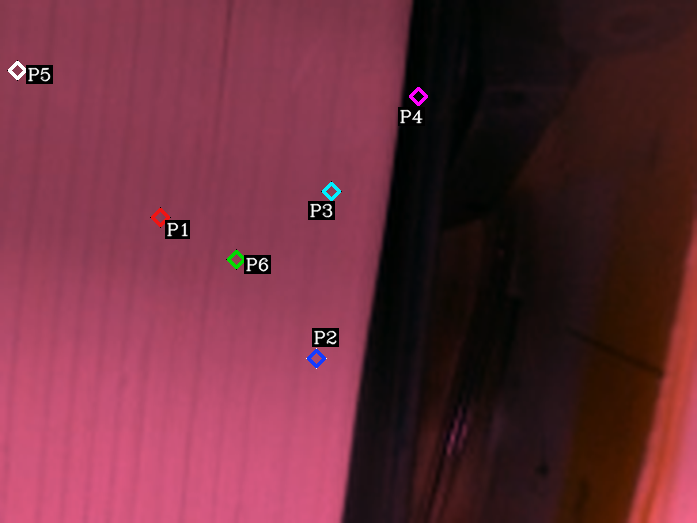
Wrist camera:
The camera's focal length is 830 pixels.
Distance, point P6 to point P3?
0.4 in.
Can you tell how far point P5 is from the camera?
2.5 in.
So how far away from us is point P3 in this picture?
2.6 in.
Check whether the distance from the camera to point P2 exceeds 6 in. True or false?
False.
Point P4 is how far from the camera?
2.7 in.
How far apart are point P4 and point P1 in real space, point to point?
0.9 in.
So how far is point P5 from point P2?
1.3 in.
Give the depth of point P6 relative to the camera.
2.6 in.
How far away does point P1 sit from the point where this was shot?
2.5 in.
